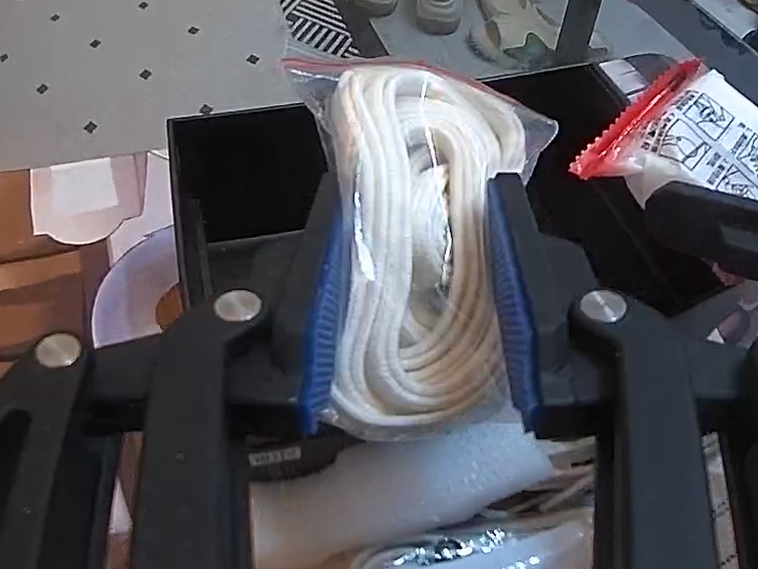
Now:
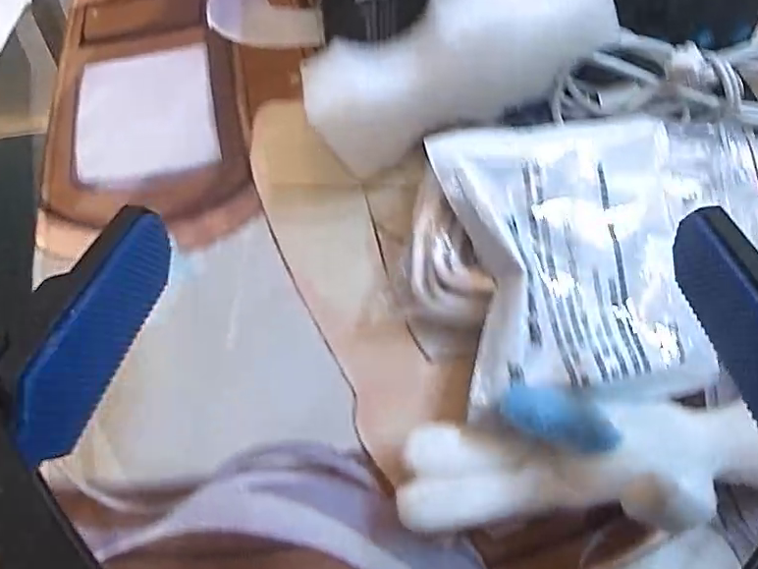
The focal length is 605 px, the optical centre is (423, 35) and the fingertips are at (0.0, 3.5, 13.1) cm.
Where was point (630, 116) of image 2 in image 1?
[562, 515]
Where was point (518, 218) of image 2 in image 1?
out of view
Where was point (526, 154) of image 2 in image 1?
out of view
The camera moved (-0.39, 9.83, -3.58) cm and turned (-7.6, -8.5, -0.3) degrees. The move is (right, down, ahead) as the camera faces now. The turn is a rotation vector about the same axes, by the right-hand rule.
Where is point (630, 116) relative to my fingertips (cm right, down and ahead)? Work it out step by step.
Same point in image 1: (562, 515)
Lens distortion: too large to triangulate
Estimated depth ≈ 18.8 cm
Right of the camera ≈ 6.8 cm
Down from the camera ≈ 2.6 cm
From the fingertips = (right, down, depth) - fingertips = (6.8, 2.6, 18.8) - (0.0, 3.5, 13.1) = (6.8, -0.9, 5.7) cm
If I closed now, would that point be between the fingertips? no
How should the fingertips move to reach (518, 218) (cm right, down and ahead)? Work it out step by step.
Same point in image 1: out of view, so can't triangulate
Estimated depth ≈ 14.9 cm
Right of the camera ≈ 2.5 cm
Down from the camera ≈ 4.7 cm
From the fingertips = (right, down, depth) - fingertips = (2.5, 4.7, 14.9) - (0.0, 3.5, 13.1) = (2.5, 1.2, 1.8) cm
If I closed now, would that point be between the fingertips? maybe
